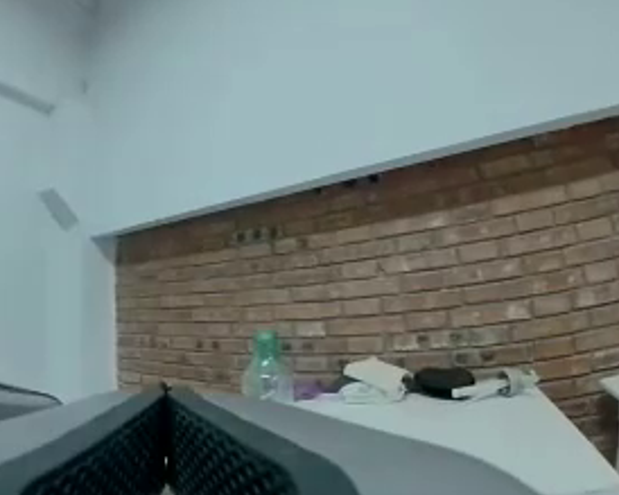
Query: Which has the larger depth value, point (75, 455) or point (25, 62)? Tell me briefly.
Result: Point (25, 62) sits farther back.
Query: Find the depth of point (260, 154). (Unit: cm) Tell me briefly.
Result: The camera is 116.1 cm from point (260, 154).
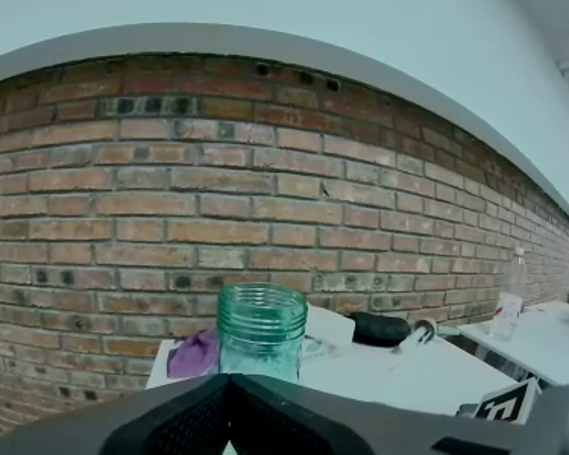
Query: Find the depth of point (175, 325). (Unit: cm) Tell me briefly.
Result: The camera is 46.1 cm from point (175, 325).
